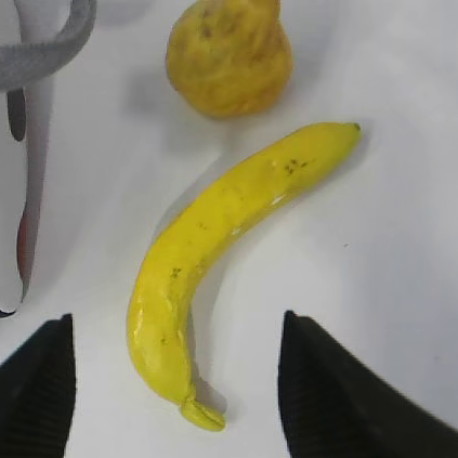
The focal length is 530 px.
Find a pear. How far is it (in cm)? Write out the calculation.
Pixel: (227, 55)
Edge pixels: (166, 59), (292, 59)
Apparent size = 292 − 166 = 126 px
Physical size ≈ 7.2 cm
Distance from the camera = focal length × physical size / apparent size = 530 × 7.2 / 126 = 30.3 cm
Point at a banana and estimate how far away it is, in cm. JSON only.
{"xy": [211, 244], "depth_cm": 28.4}
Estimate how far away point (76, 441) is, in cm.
29.5
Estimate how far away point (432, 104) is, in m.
0.33
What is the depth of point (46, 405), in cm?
9.7
